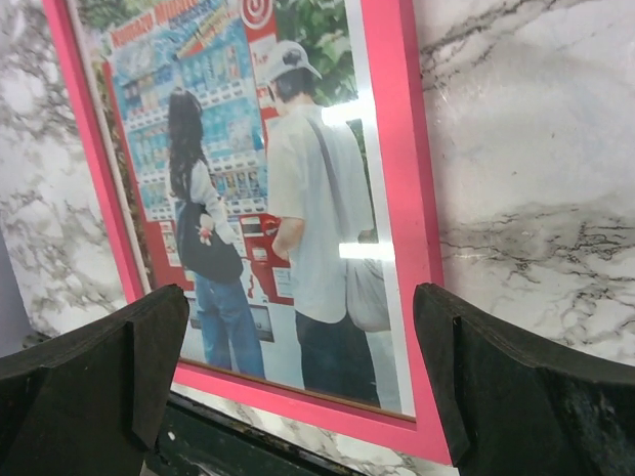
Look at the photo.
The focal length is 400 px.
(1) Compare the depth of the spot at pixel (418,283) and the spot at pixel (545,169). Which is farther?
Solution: spot at pixel (418,283)
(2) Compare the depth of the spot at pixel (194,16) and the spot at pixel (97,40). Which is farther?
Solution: spot at pixel (97,40)
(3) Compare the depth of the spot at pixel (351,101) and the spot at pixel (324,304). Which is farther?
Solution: spot at pixel (324,304)
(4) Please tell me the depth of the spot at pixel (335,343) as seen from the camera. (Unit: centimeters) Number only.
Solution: 29.0
